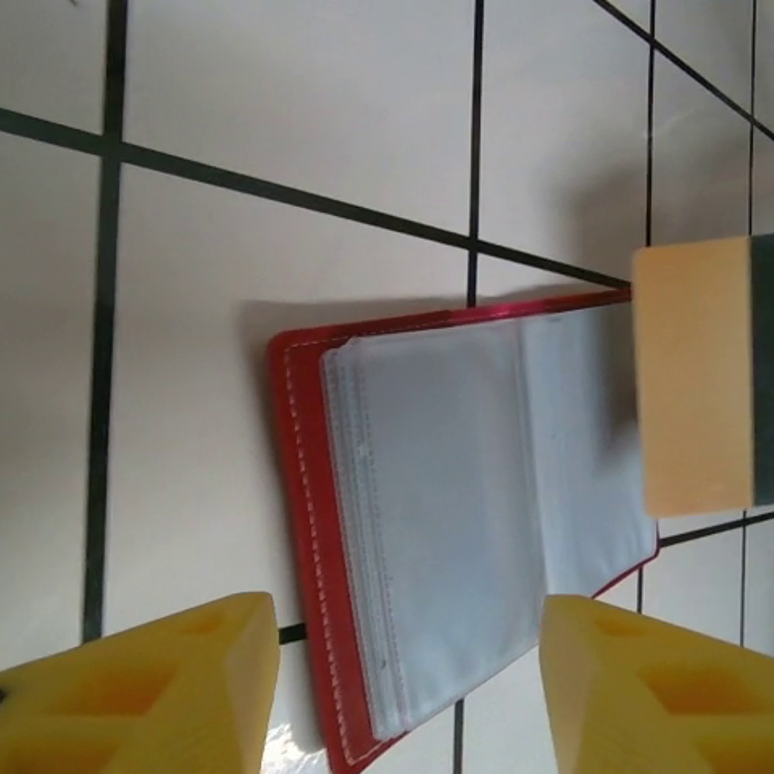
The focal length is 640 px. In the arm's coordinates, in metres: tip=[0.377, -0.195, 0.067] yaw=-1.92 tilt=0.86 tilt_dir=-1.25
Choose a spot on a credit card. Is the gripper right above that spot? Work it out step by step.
Credit card: pixel (702, 371)
Where the gripper would land: (229, 557)
Error right in the picture ≈ 0.136 m
Error up in the picture ≈ 0.043 m
Picture right, in the arm's axes = (cos(yaw), sin(yaw)) = (cos(-1.92), sin(-1.92)) = (-0.342, -0.940)
Picture up, in the arm's axes = (-sin(yaw), cos(yaw)) = (0.940, -0.342)
Move = error right × picture right + error up × picture up = 0.136 × (-0.342, -0.940) + 0.043 × (0.940, -0.342) = (-0.006, -0.143) m
Goal = tip + move = (0.377, -0.195) + (-0.006, -0.143) = (0.371, -0.338) m
Distance to move = √((-0.006)² + (-0.143)²) = 0.143 m
Lined up (within 0.02 m)? 0.143 ≥ 0.02, so no
